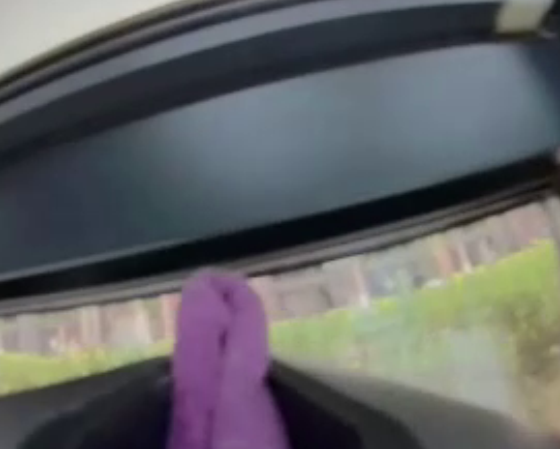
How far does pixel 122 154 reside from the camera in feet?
0.395

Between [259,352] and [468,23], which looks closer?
[259,352]

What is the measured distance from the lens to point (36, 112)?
11.0cm

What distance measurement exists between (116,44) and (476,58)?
0.170 m

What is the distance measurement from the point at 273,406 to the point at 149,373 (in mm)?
39

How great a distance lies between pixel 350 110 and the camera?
12.2 centimetres

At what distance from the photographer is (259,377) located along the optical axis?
92 millimetres

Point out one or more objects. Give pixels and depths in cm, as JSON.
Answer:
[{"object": "cloth", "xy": [220, 429], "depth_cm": 8.2}]

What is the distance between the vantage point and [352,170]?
11.6 cm

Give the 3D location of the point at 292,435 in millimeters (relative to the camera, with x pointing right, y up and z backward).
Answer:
(6, -64, -86)

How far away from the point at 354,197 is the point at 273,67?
0.066 meters

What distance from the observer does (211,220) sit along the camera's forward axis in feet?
0.371

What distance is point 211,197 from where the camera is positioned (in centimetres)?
11.5

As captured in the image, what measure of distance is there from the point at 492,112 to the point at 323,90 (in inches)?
2.95

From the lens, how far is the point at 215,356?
9.1cm

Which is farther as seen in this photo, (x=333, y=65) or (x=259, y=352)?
(x=333, y=65)

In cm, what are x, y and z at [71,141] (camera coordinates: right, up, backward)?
(-9.7, 3.9, -12.2)
